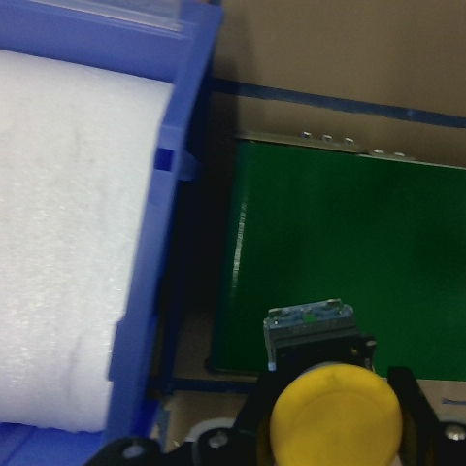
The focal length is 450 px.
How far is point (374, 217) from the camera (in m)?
0.29
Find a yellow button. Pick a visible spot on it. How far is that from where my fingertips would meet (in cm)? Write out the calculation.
Where the fingertips would meet: at (331, 396), depth ≈ 16.0 cm
Yellow button: at (336, 416), depth ≈ 12.4 cm
Ahead = object depth - fingertip depth = 12.4 - 16.0 = -3.6 cm
Right of the fingertips ≈ -0.2 cm
Down from the fingertips ≈ -0.7 cm
Distance = √(ahead² + right² + down²) = √((-3.6)² + (-0.2)² + (-0.7)²) = 3.7 cm
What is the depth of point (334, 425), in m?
0.12
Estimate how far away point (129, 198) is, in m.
0.31
